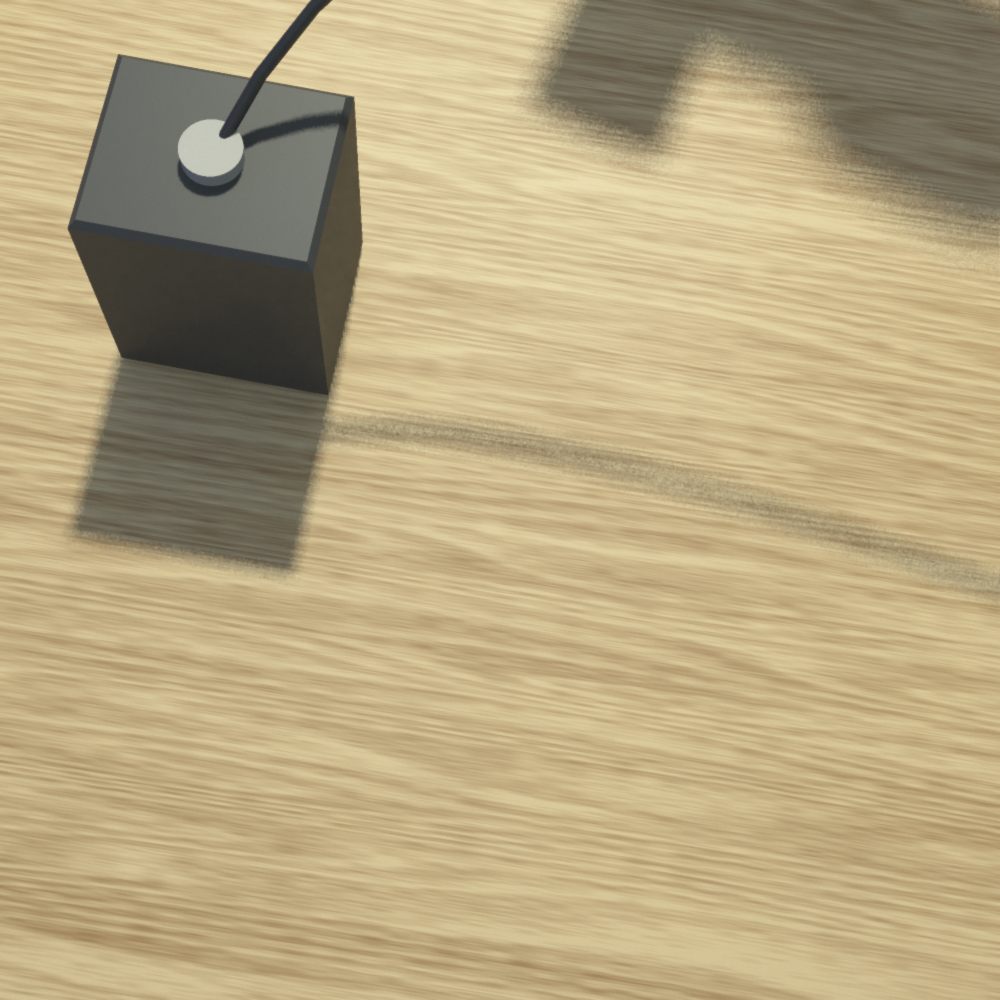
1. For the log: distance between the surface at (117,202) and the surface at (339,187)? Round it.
Taking depth into account, the surface at (117,202) and the surface at (339,187) are 6 cm apart.
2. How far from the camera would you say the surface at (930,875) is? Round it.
Looking through the camera, the surface at (930,875) is about 48 cm away.
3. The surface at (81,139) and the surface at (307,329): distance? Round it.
The surface at (81,139) and the surface at (307,329) sit about 13 cm from each other.
